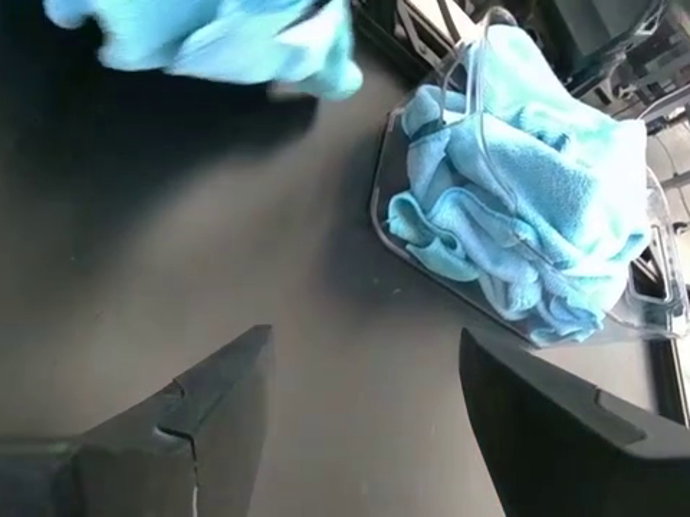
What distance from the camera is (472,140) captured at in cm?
27.3

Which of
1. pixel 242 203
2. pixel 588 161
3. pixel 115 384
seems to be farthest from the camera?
pixel 588 161

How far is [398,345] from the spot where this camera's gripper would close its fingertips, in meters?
0.214

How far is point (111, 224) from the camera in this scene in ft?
0.725

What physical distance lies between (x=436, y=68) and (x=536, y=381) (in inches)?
15.10

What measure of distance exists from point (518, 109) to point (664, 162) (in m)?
3.872

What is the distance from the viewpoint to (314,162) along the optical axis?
32.2 centimetres

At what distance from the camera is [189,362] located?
8.82 inches

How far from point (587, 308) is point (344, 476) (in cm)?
22.5

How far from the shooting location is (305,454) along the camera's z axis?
9.75 inches

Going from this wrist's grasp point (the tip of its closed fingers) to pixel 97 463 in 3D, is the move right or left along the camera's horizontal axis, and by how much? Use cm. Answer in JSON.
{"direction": "left", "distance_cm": 2.6}

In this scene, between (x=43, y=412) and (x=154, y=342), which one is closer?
(x=43, y=412)

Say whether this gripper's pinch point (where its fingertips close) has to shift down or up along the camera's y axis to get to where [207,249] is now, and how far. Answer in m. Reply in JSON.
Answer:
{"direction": "up", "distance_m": 0.024}

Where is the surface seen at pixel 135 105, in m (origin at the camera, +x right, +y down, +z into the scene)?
(-0.114, -0.083, 0.249)

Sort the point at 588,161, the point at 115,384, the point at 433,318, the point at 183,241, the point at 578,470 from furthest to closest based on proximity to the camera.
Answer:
the point at 433,318 → the point at 588,161 → the point at 183,241 → the point at 115,384 → the point at 578,470

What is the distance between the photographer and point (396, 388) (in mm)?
303

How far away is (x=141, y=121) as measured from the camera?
248 millimetres

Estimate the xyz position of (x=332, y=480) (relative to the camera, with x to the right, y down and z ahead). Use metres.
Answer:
(-0.007, 0.121, 0.253)

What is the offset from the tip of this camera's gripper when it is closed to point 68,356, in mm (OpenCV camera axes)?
(-124, 23, 83)

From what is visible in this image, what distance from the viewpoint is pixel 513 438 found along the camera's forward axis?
0.081 m

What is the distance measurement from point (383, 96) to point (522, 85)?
0.401 ft

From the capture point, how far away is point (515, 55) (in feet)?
1.012

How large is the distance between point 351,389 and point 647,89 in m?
3.754

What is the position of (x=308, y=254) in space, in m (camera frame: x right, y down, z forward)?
(-0.023, -0.002, 0.292)

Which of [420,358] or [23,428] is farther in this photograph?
[420,358]

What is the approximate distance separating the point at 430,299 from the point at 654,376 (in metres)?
0.382

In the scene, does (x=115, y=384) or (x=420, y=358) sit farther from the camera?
(x=420, y=358)
